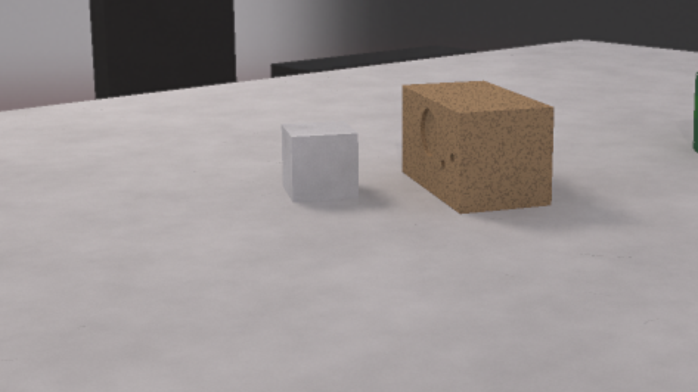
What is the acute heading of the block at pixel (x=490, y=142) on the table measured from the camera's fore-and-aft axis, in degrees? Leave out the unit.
15
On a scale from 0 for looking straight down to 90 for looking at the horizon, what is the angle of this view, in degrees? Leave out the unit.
75
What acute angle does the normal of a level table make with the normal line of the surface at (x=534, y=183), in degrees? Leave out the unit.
90
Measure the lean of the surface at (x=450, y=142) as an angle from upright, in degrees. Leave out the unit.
0
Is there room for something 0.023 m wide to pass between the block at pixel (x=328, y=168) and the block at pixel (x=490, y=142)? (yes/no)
yes
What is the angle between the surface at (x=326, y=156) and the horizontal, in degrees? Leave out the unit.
90
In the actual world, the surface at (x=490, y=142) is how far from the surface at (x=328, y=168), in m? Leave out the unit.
0.104
